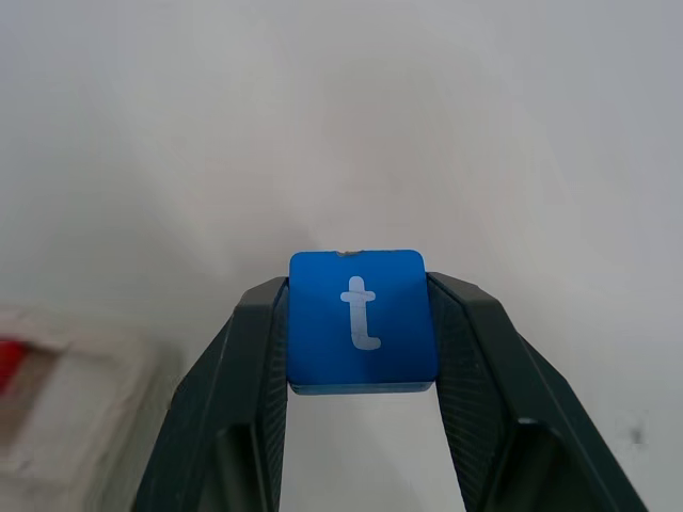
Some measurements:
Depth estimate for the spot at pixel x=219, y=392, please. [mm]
Around 61 millimetres
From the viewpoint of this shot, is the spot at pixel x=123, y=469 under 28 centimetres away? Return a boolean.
True
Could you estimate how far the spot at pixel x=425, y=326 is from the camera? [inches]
Around 3.6 inches
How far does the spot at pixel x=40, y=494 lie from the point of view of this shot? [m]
Around 0.120 metres
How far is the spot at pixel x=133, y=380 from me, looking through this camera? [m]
Around 0.132 metres
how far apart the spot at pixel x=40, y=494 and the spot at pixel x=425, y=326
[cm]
Around 11.9 centimetres
